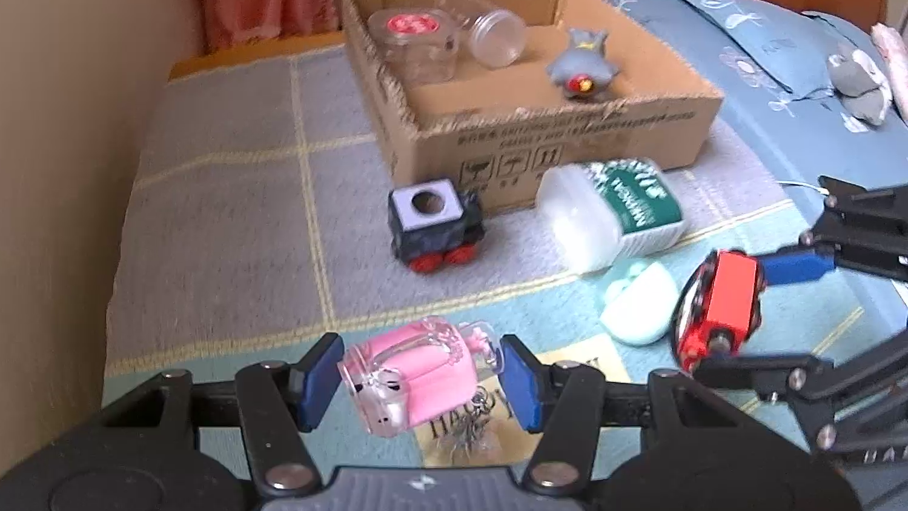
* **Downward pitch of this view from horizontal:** 54°
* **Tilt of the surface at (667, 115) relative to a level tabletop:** 88°
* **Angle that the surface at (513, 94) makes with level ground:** 2°
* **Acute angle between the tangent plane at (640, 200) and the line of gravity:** 89°
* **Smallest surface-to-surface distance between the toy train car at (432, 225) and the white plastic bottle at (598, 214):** 2 inches
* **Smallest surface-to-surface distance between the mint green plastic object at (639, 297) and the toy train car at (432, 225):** 3 inches
